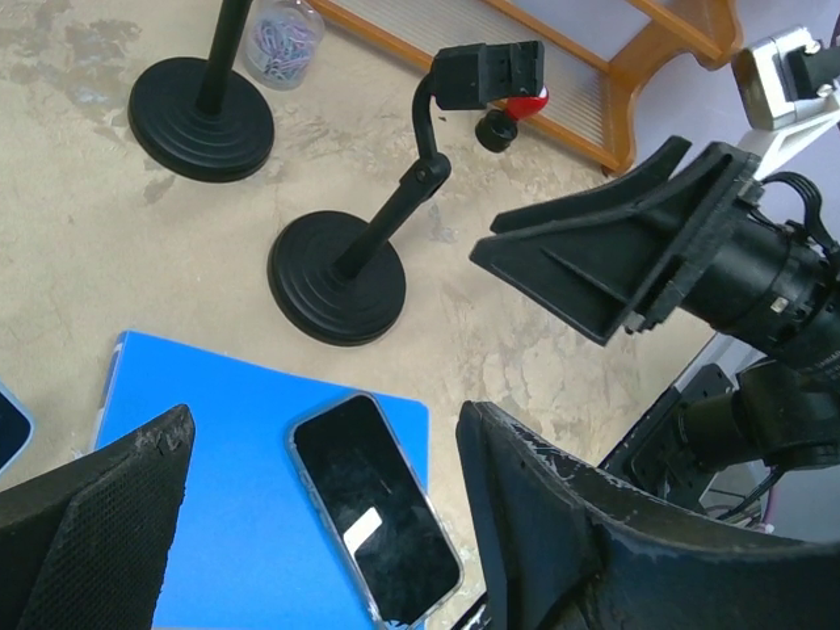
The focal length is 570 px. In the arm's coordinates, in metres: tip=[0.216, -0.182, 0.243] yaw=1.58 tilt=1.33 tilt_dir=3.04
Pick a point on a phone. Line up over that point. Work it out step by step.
Phone: pixel (372, 504)
Spot straight below the gripper: (196, 526)
Gap right in the image: about 0.111 m
Gap up in the image: about 0.018 m
Image right, in the arm's axes = (cos(yaw), sin(yaw)) = (cos(1.58), sin(1.58)) = (-0.009, 1.000)
Image up, in the arm's axes = (-sin(yaw), cos(yaw)) = (-1.000, -0.009)
Move = gap right * image right + gap up * image up = 0.111 * (-0.009, 1.000) + 0.018 * (-1.000, -0.009) = (-0.019, 0.111) m
Goal = tip + move = (0.216, -0.182) + (-0.019, 0.111) = (0.197, -0.071) m
Distance to move = sqrt((-0.019)^2 + 0.111^2) = 0.113 m
Lined up already (within 0.02 m)? 0.113 >= 0.02, so no
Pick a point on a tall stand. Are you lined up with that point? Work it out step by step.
Tall stand: pixel (197, 110)
Spot straight below the gripper: (196, 526)
Gap right in the image: about -0.044 m
Gap up in the image: about 0.295 m
Image right, in the arm's axes = (cos(yaw), sin(yaw)) = (cos(1.58), sin(1.58)) = (-0.009, 1.000)
Image up, in the arm's axes = (-sin(yaw), cos(yaw)) = (-1.000, -0.009)
Move = gap right * image right + gap up * image up = -0.044 * (-0.009, 1.000) + 0.295 * (-1.000, -0.009) = (-0.295, -0.047) m
Goal = tip + move = (0.216, -0.182) + (-0.295, -0.047) = (-0.079, -0.229) m
Distance to move = sqrt((-0.295)^2 + (-0.047)^2) = 0.299 m
Lined up (within 0.02 m)? 0.299 >= 0.02, so no
